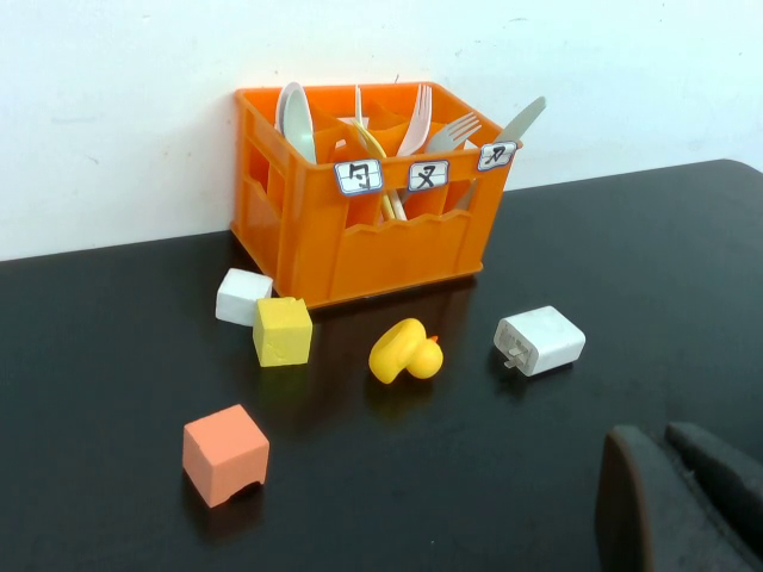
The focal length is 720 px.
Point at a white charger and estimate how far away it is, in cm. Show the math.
Pixel: (539, 340)
Opposite edges: (501, 351), (578, 329)
Apparent size = √((578 − 501)² + (351 − 329)²) = 80 px
Real size ≈ 6.3 cm
Distance from the camera = focal length × real size / apparent size = 720 × 6.3 / 80 = 56.7 cm
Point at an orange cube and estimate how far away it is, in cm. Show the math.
Pixel: (227, 449)
Opposite edges: (187, 471), (263, 435)
Apparent size = √((263 − 187)² + (471 − 435)²) = 84 px
Real size ≈ 5.2 cm
Distance from the camera = focal length × real size / apparent size = 720 × 5.2 / 84 = 44.6 cm
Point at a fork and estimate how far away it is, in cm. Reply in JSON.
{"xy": [459, 130], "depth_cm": 58.2}
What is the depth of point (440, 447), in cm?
48.9
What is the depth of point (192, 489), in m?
0.429
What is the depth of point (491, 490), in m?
0.466
